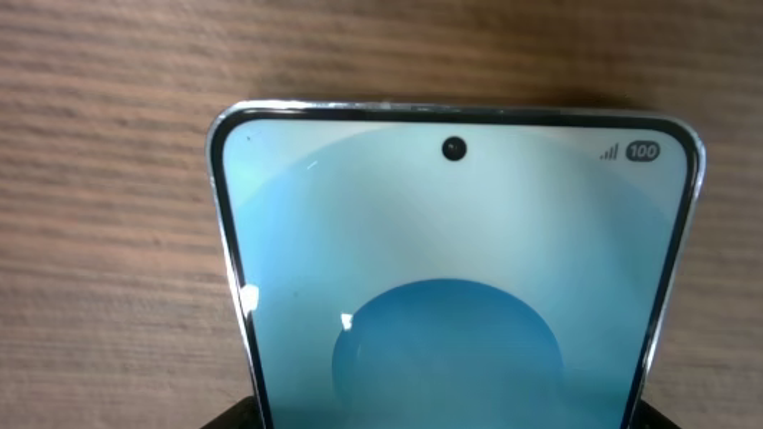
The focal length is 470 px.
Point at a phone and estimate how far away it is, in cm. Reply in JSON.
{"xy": [453, 237], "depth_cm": 7.1}
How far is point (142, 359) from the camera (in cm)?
9.2
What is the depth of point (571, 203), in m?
0.068
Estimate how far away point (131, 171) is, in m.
0.075
